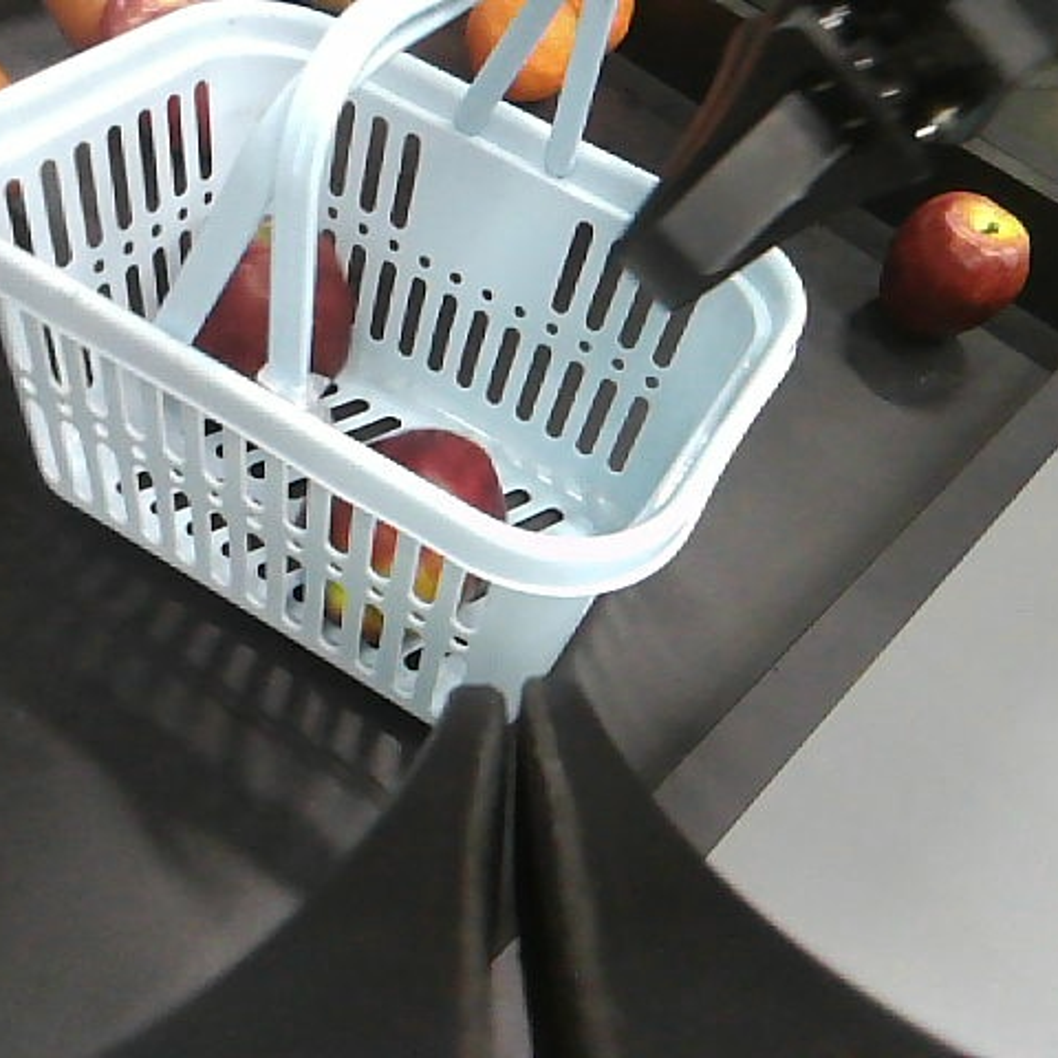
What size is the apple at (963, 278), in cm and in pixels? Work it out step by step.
Real size ≈ 7.2 cm
Opposite edges: (905, 220), (997, 312)
Size in pixels = √((997 − 905)² + (312 − 220)²) = 130 px
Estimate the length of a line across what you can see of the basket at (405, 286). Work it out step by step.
Real size ≈ 23.6 cm
Opposite edges: (90, 512), (598, 150)
Size in pixels = √((598 − 90)² + (512 − 150)²) = 624 px
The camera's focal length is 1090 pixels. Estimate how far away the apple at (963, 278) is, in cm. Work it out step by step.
Distance = focal length × real size ÷ size in pixels = 1090 × 7.2 ÷ 130 = 60.4 cm
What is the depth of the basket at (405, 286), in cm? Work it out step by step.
Distance = focal length × real size ÷ size in pixels = 1090 × 23.6 ÷ 624 = 41.2 cm
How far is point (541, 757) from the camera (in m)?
0.098
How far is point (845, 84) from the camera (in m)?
0.259
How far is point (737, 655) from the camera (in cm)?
47.4
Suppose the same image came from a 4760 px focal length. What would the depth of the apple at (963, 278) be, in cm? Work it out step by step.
Distance = focal length × real size ÷ size in pixels = 4760 × 7.2 ÷ 130 = 263.6 cm
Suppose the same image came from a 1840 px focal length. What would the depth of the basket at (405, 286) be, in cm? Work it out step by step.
Distance = focal length × real size ÷ size in pixels = 1840 × 23.6 ÷ 624 = 69.6 cm
